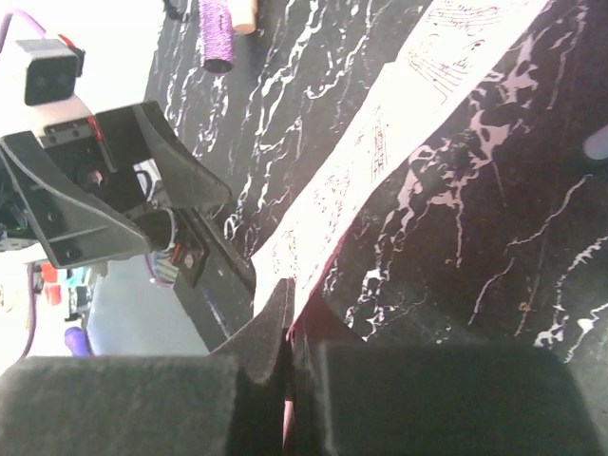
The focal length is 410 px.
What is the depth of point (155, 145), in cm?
36.7
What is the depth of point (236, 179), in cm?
49.6
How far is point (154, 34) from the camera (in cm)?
69.5
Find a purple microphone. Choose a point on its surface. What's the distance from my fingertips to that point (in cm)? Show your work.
Where the fingertips would meet: pixel (296, 285), depth ~ 14.9 cm
Purple microphone: pixel (224, 66), depth ~ 46.7 cm
Forward = object depth - fingertip depth = 46.7 - 14.9 = 31.8 cm
Right of the fingertips ~ -8.6 cm
Down from the fingertips ~ -20.8 cm
Total distance = sqrt(forward**2 + right**2 + down**2) = sqrt(31.8**2 + (-8.6)**2 + (-20.8)**2) = 39.0 cm
